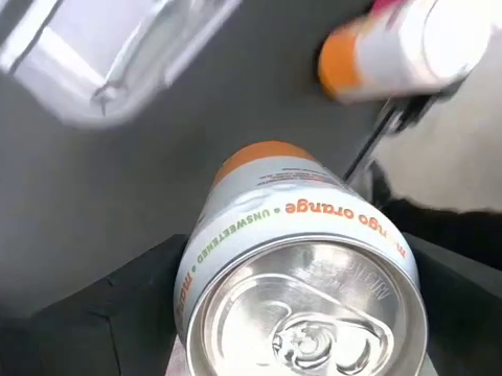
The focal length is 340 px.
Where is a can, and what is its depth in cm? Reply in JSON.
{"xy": [299, 304], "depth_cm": 7.8}
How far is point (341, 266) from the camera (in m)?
0.08
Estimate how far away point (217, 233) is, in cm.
7.9
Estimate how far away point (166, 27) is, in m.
0.26
